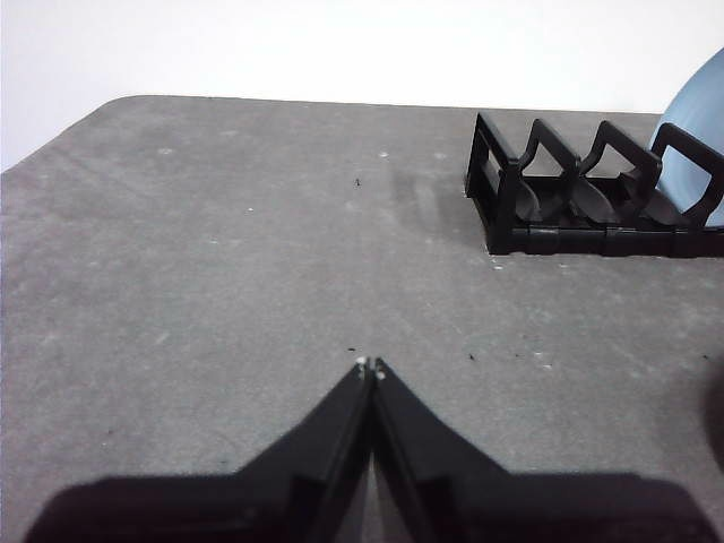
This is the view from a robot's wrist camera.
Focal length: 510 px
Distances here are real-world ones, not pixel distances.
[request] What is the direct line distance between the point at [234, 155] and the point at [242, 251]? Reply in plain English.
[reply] About 208 millimetres, straight-line.
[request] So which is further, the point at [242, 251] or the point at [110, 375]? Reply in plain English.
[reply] It's the point at [242, 251].
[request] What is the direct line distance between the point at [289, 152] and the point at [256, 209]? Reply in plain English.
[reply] They're about 148 millimetres apart.
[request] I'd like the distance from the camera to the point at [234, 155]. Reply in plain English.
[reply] It's about 565 millimetres away.
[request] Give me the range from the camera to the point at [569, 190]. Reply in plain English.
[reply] Roughly 448 millimetres from the viewpoint.
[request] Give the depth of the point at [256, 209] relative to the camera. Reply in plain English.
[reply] The camera is 459 millimetres from the point at [256, 209].
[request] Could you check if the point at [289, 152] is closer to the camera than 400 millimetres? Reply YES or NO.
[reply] NO
